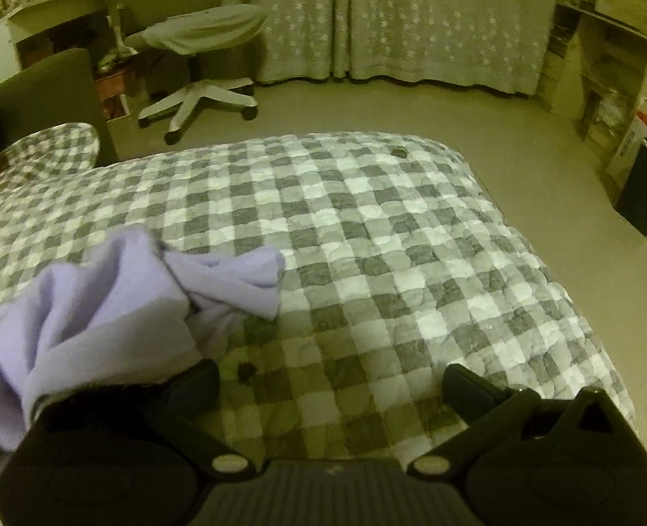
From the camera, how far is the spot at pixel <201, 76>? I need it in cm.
I'd estimate 133.0 centimetres.

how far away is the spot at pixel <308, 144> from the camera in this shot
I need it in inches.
Roughly 12.2 inches.

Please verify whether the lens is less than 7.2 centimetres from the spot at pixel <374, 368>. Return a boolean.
false

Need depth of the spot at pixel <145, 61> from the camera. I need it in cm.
About 146.0 centimetres.

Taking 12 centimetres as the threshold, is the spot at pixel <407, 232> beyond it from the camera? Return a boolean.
true

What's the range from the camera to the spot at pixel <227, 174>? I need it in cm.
The camera is 27.3 centimetres from the spot at pixel <227, 174>.

